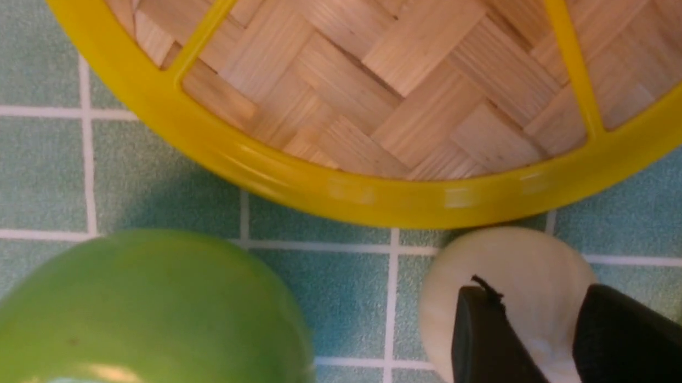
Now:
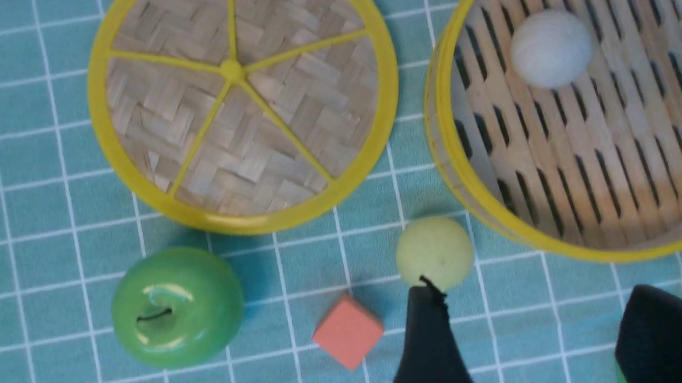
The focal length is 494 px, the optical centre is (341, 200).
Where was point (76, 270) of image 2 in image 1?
out of view
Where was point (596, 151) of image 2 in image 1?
out of view
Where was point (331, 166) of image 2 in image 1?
[612, 96]
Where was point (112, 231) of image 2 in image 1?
[22, 132]
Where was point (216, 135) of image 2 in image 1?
out of view
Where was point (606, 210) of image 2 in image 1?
out of view
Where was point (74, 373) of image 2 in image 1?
out of view
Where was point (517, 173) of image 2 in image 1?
out of view
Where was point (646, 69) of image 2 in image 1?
out of view
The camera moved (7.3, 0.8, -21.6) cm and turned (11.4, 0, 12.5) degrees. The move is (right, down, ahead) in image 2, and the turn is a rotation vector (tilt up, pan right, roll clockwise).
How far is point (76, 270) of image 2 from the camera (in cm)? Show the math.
In image 1: out of view, so can't triangulate
Depth by eye ≈ 36.9 cm
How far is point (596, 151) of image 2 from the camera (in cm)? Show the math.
In image 1: out of view, so can't triangulate
Depth by eye ≈ 34.8 cm
